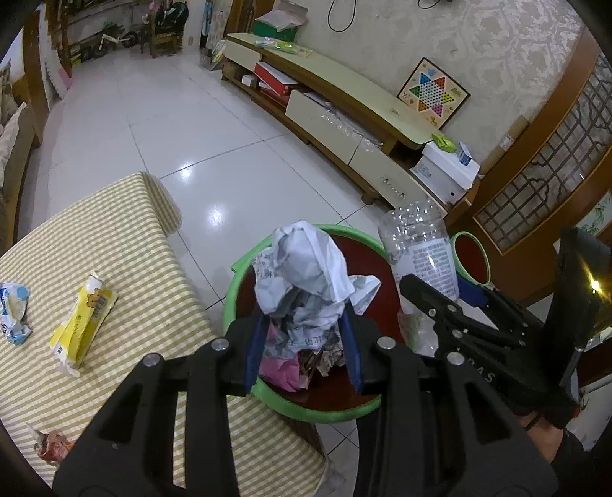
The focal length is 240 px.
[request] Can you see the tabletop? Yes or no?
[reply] yes
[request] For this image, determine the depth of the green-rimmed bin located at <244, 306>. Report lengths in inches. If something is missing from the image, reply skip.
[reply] 10.0 in
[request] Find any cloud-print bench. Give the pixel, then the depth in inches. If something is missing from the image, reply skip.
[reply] skip
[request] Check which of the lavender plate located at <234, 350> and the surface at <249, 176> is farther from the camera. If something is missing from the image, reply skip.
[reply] skip
